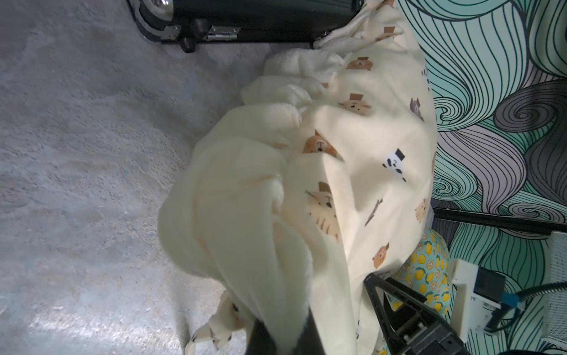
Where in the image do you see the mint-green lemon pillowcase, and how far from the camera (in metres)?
[427,264], 0.446 metres

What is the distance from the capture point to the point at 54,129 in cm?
15.1

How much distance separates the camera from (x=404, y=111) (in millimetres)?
217

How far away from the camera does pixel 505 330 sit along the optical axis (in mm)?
593

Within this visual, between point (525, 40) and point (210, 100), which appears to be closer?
point (210, 100)

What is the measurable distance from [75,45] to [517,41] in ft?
1.990

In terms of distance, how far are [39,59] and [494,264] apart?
1.057m

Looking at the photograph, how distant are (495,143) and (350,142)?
0.571 m

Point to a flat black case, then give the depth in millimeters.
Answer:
[261, 10], 193 millimeters

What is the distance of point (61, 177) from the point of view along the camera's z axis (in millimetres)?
155

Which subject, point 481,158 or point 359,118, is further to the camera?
point 481,158

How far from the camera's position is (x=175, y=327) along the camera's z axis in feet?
0.700

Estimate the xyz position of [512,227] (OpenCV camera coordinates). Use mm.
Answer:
(741, 151, 672)

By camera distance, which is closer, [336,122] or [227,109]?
[336,122]

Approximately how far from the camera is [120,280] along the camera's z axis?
18.1 cm

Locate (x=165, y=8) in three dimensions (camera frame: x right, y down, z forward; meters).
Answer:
(-0.083, -0.110, 0.144)

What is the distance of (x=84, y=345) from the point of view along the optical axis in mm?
170

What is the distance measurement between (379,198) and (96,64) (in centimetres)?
25.6

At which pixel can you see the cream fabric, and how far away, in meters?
(357, 135), 0.174 meters

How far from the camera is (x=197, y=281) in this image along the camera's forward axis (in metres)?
0.223
